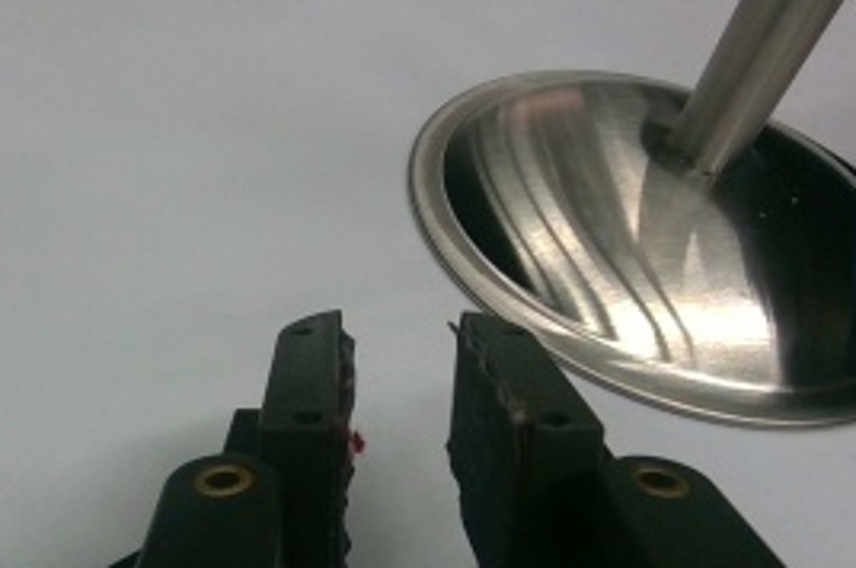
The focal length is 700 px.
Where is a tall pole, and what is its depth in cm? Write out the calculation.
Pixel: (761, 49)
Edge pixels: (722, 34), (792, 79)
Size in the image = √((792 − 722)² + (79 − 34)²) = 83 px
Real size ≈ 1.9 cm
Depth = focal length × real size / size in the image = 700 × 1.9 / 83 = 16.0 cm
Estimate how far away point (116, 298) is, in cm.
15.6
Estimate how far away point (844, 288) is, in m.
0.174
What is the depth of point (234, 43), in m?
0.235
